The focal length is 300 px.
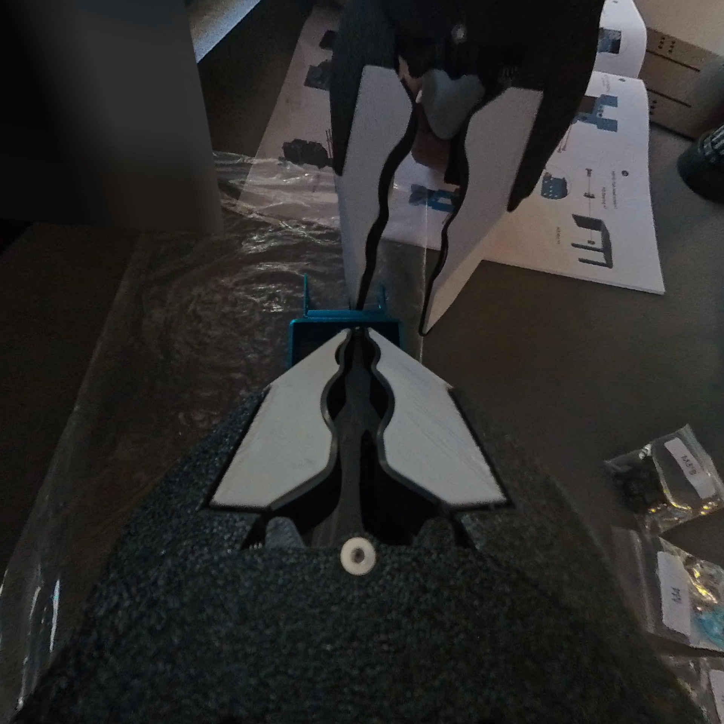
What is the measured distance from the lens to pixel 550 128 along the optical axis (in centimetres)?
11.5

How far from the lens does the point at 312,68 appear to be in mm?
242

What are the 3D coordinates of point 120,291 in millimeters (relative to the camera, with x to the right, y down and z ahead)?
(-139, -40, 175)

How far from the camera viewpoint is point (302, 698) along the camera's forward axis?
38 mm

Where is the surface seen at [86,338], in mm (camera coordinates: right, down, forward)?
(-150, -13, 165)

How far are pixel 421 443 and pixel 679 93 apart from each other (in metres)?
0.410

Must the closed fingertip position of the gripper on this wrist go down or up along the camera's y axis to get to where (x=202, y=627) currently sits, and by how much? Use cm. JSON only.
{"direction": "down", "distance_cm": 5.3}

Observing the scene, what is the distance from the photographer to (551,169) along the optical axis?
0.228m

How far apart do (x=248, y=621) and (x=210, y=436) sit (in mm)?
46

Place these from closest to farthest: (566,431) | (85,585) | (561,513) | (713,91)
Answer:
1. (561,513)
2. (85,585)
3. (566,431)
4. (713,91)

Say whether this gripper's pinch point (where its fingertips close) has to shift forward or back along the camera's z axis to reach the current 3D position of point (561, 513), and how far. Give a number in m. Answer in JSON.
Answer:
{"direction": "back", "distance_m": 0.090}

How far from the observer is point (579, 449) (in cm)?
16.7

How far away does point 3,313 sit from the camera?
165 mm

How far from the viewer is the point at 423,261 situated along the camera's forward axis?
19.6cm

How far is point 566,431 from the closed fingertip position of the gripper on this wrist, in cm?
12.8

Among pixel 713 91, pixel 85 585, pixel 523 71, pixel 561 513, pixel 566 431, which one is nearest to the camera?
pixel 561 513

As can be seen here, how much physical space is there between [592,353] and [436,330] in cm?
9.7

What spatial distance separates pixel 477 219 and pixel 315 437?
113mm

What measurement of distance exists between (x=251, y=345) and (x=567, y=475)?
0.186 metres

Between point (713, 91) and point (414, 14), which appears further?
point (713, 91)

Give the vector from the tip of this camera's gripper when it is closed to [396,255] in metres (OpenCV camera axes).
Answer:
(0.023, -0.053, 0.044)

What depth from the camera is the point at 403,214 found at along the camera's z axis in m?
0.206

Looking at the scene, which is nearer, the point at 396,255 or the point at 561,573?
the point at 561,573

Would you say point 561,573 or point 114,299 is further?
point 114,299

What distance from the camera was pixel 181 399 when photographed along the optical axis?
159 mm

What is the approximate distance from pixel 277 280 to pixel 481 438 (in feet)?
0.496

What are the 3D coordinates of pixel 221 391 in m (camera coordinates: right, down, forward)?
(-0.075, 0.016, 0.162)
